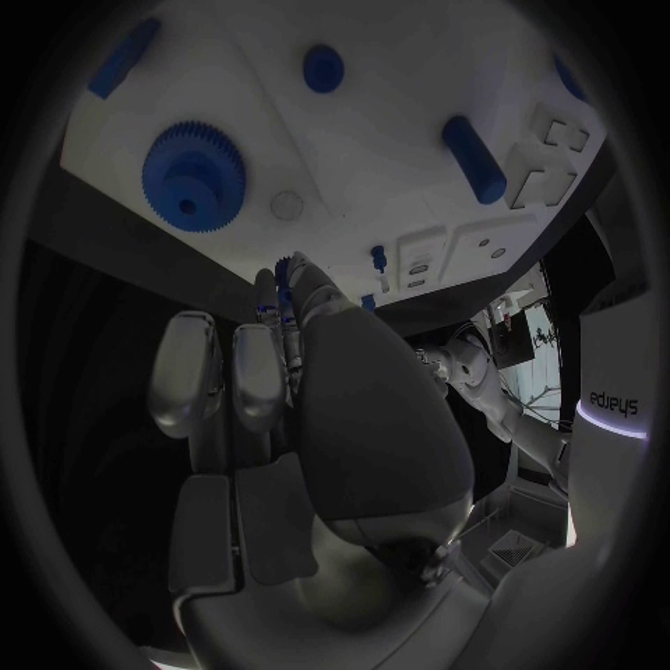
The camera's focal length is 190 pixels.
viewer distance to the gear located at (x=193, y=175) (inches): 2.5
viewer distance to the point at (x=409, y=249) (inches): 6.8
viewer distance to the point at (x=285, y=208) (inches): 4.8
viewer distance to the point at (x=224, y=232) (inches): 5.0
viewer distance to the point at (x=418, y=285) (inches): 10.0
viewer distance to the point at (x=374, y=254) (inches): 7.2
